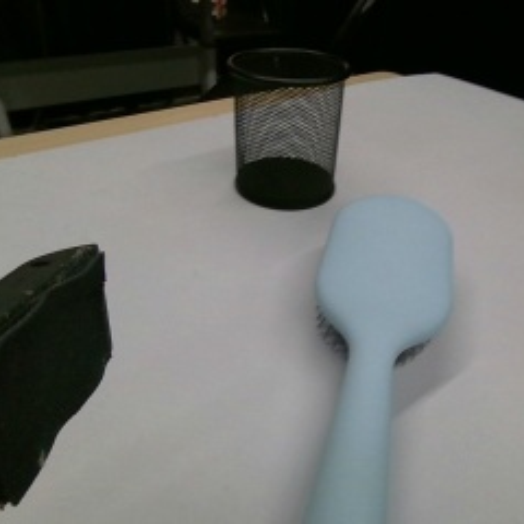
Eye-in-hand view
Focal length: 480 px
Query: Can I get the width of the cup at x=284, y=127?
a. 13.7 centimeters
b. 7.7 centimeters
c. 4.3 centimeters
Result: b.
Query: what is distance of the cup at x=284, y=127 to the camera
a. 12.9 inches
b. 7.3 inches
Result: a.
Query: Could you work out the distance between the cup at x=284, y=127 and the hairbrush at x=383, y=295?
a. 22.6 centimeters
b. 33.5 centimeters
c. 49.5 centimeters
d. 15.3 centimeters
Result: d.
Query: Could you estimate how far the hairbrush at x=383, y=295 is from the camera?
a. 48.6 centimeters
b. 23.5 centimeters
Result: b.
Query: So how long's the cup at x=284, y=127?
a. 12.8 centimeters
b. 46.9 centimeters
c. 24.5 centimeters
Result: a.
